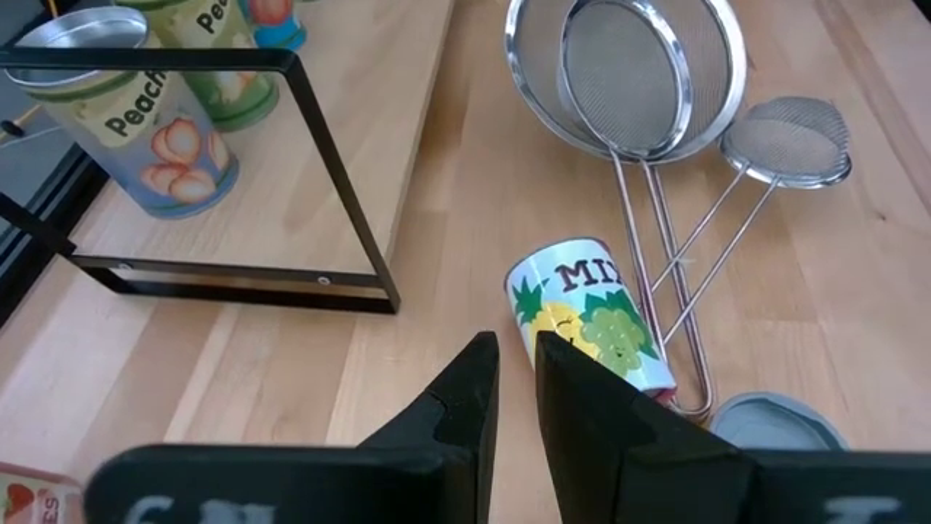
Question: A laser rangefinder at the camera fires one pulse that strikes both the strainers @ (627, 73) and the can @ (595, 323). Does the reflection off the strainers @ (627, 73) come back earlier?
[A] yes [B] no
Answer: B

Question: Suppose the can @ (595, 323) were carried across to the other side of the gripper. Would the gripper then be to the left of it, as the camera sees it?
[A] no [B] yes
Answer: A

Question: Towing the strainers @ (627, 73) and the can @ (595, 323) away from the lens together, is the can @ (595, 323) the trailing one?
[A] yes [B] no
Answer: A

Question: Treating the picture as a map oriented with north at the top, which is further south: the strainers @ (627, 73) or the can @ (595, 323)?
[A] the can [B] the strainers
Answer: A

